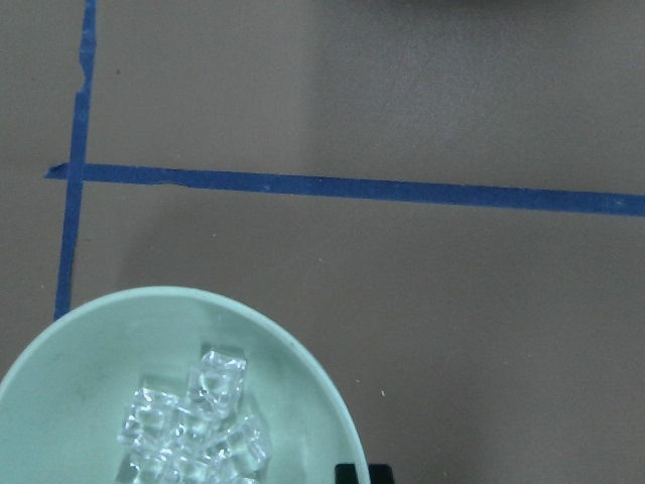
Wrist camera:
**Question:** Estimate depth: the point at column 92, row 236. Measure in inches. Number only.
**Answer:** 10.3

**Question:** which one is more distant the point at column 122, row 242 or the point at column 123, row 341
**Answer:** point at column 122, row 242

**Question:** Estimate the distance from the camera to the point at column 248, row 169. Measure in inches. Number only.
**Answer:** 9.8

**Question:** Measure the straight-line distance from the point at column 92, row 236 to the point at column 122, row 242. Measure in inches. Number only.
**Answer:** 0.7

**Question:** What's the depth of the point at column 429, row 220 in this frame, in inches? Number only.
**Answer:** 9.2

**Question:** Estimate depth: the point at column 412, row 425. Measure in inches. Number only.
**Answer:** 9.1

